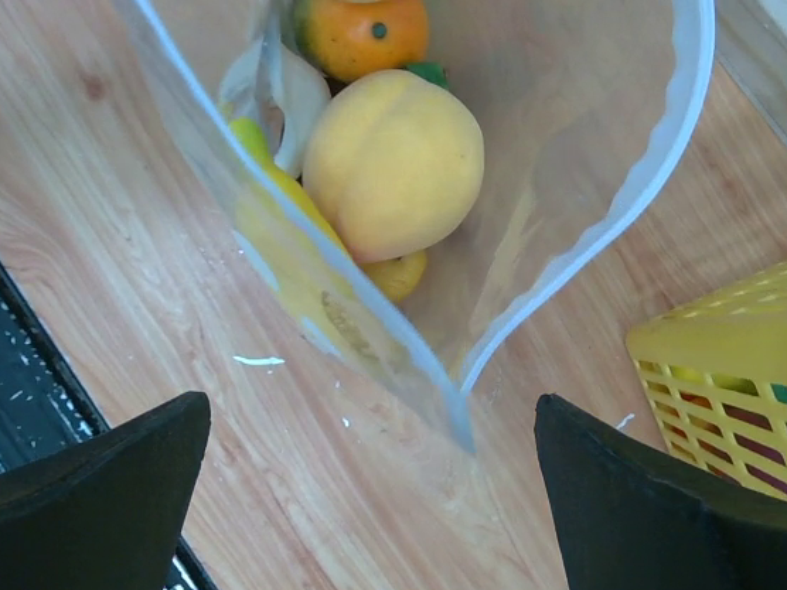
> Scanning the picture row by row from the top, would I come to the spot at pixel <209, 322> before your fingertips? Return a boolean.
true
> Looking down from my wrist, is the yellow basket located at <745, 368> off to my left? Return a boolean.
false
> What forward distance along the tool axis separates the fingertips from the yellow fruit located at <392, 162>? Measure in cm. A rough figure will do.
11 cm
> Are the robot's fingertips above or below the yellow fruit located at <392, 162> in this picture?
below
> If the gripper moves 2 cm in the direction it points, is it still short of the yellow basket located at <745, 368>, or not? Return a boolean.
true
